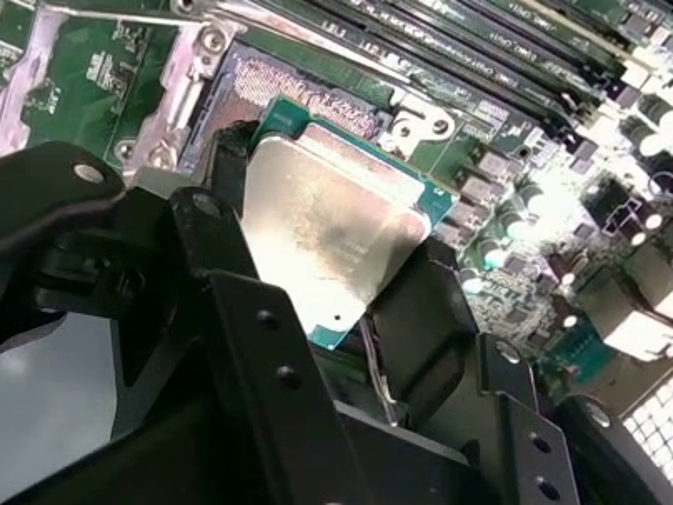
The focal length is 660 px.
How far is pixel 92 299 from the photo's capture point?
105mm

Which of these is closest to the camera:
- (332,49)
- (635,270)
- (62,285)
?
(62,285)

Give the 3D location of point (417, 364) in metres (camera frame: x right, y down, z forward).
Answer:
(0.016, 0.023, 0.136)

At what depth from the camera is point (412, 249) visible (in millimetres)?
153

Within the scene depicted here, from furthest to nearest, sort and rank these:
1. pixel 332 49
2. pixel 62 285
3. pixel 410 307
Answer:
1. pixel 332 49
2. pixel 410 307
3. pixel 62 285

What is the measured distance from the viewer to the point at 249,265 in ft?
0.341

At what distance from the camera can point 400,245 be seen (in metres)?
0.152

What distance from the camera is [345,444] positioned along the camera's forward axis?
0.075 m

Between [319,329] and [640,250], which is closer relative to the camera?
[319,329]

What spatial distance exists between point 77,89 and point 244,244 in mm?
138

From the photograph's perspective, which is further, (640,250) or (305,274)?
(640,250)

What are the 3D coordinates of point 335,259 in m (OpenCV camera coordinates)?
(0.000, 0.002, 0.152)

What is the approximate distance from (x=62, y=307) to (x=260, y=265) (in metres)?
0.055

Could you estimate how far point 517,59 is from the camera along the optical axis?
0.217 meters

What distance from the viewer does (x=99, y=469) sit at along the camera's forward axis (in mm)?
67

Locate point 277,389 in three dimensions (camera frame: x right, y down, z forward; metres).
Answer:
(-0.007, 0.016, 0.078)

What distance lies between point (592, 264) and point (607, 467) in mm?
174

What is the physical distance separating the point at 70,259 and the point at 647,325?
216 millimetres

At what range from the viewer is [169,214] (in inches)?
4.35

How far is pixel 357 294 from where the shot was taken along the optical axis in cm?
15.8

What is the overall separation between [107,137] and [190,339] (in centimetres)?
15.6

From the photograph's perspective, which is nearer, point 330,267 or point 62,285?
point 62,285

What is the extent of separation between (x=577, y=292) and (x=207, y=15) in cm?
18.0
